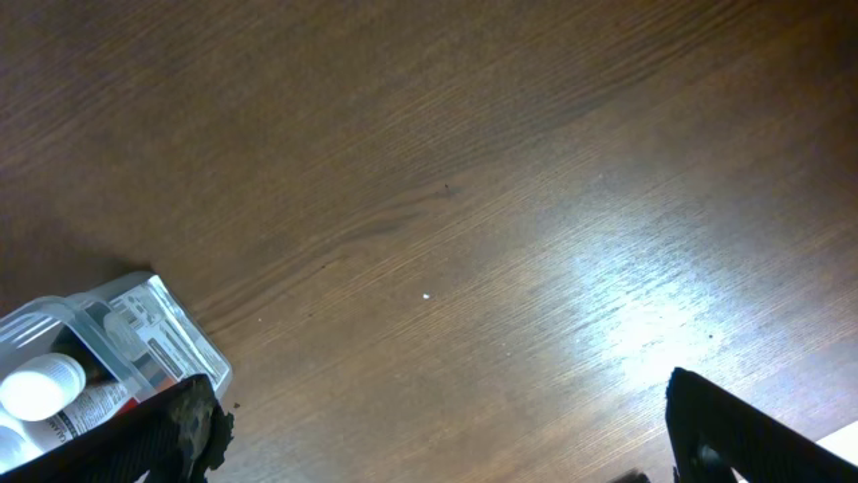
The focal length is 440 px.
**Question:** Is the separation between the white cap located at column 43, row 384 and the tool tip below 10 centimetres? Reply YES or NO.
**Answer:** NO

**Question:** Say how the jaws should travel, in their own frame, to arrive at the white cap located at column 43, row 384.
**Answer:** left: 19.6 centimetres, down: 8.8 centimetres and forward: 9.7 centimetres

